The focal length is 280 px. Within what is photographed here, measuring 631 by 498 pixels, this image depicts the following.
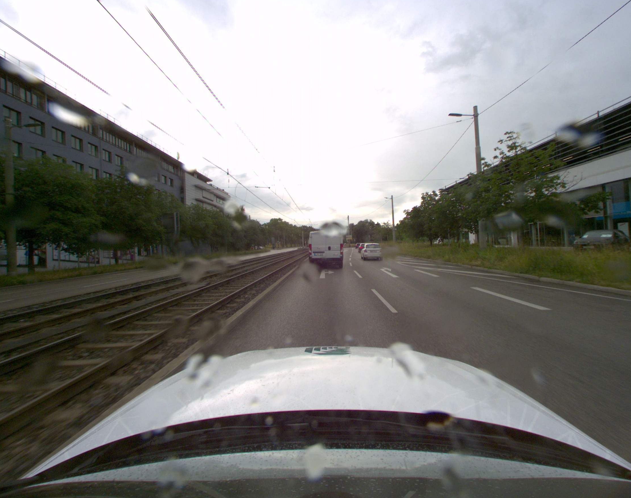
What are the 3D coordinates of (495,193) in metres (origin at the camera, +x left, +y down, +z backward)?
(-10.55, -3.21, -15.82)

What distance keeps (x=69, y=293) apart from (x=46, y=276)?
37.5 feet

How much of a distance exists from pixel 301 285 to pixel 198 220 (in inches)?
1648

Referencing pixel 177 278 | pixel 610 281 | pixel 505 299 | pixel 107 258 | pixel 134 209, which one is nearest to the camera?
pixel 505 299

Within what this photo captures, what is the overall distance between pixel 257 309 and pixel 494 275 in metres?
10.3

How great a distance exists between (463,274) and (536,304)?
599 centimetres

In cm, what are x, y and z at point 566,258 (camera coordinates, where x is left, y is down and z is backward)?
(-973, 35, -1044)

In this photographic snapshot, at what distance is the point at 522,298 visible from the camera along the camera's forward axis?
23.2ft

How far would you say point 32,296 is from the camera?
11.5 meters

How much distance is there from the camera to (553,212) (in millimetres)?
12569

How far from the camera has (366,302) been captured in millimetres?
6948

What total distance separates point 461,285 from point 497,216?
30.0 ft

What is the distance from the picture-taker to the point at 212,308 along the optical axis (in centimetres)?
661

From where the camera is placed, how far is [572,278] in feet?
30.0

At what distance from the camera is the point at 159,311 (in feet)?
23.0

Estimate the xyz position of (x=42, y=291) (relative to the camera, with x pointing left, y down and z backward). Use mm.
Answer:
(12364, 1908, -13012)

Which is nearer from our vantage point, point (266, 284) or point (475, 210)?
point (266, 284)

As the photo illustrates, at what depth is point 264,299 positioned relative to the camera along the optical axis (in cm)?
763

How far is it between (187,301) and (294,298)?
3222 mm

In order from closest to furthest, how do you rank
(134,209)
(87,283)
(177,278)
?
(177,278) → (87,283) → (134,209)

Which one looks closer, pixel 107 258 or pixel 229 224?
pixel 107 258

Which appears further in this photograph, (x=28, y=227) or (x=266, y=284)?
(x=28, y=227)

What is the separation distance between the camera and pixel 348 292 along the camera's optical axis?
8447 millimetres
